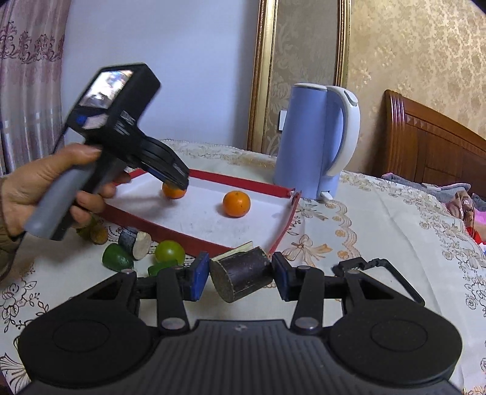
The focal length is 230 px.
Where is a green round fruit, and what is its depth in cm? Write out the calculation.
Pixel: (169, 250)
Edges: (154, 251), (185, 253)
Size in the image = sqrt((185 - 154)**2 + (253 - 251)**2) = 31 px
True size ~ 3.5 cm
Depth = focal length * true size / size in the image = 230 * 3.5 / 31 = 26.0 cm
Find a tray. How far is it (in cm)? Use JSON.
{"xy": [194, 220], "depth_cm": 34.9}
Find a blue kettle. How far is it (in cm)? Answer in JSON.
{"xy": [321, 126], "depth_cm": 40.1}
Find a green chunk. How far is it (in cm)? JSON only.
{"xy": [115, 258], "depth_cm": 22.6}
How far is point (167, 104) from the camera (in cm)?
104.4
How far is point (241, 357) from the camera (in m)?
0.044
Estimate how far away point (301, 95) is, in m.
0.401
